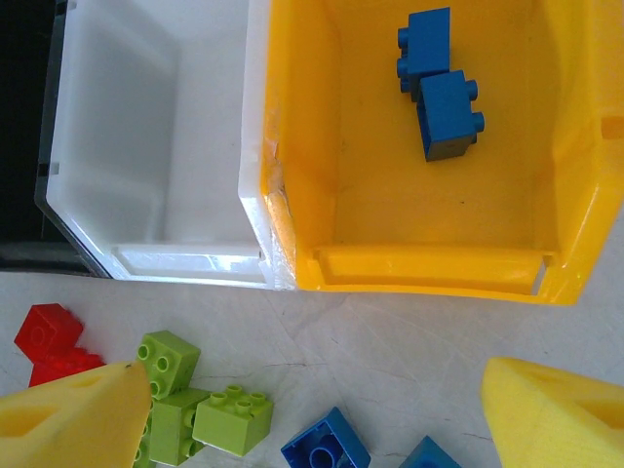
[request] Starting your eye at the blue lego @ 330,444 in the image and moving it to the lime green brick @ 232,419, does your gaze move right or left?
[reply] left
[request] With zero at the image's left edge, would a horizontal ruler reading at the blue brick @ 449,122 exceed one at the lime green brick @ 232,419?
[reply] yes
